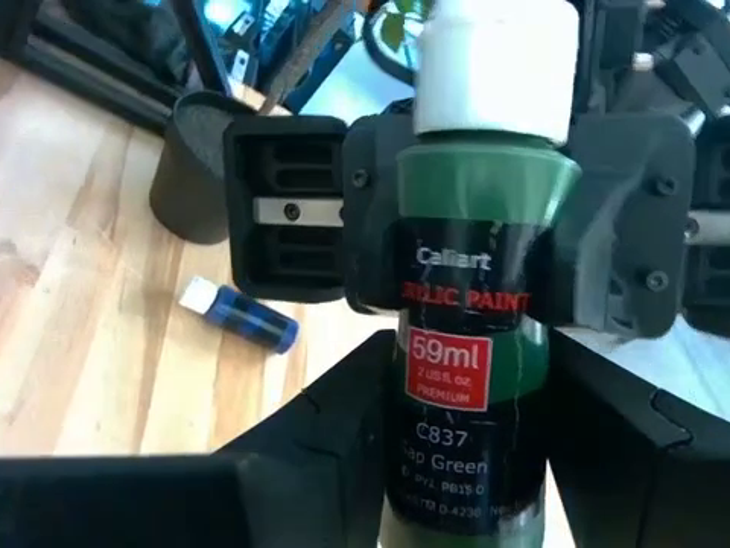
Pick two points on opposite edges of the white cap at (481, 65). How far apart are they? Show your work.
True size ≈ 2.5 cm
Endpoints: (420, 61), (573, 73)
Apparent size = sqrt((573 - 420)^2 + (73 - 61)^2) = 153 px
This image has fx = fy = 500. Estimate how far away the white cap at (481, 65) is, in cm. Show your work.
Distance = focal length * true size / apparent size = 500 * 2.5 / 153 = 8.2 cm
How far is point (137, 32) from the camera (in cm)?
52.4
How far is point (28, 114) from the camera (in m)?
0.419
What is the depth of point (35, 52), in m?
0.440
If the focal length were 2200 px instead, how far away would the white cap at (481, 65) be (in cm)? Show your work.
Distance = focal length * true size / apparent size = 2200 * 2.5 / 153 = 35.9 cm
